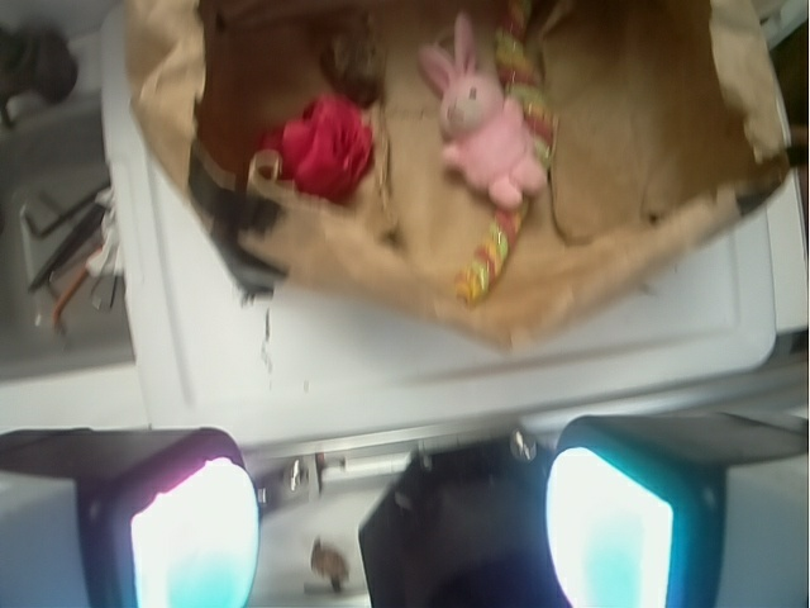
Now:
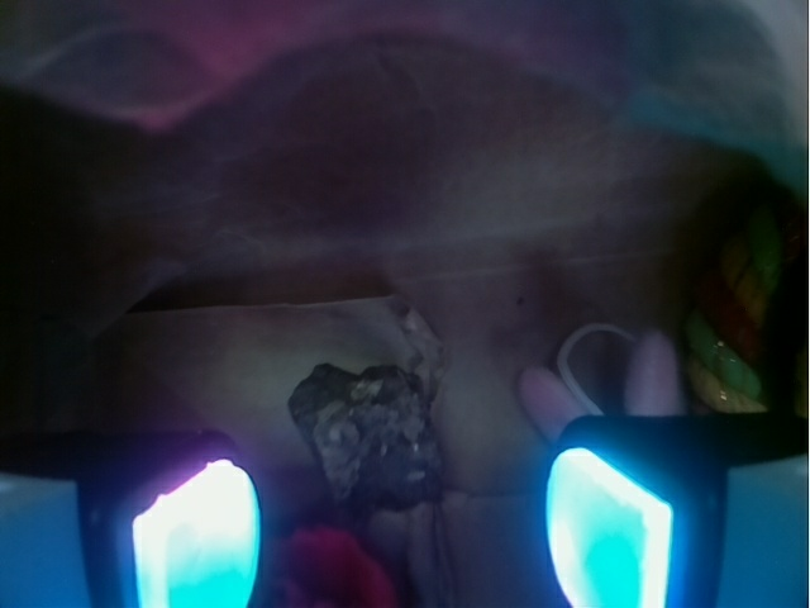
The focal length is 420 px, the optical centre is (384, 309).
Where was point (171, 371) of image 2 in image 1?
[279, 53]
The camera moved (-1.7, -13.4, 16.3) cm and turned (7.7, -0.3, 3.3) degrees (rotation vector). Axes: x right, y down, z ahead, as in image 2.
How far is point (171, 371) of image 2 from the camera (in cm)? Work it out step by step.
Same point in image 1: (279, 53)
Lens distortion: too large to triangulate
Estimated depth ≈ 10.5 cm
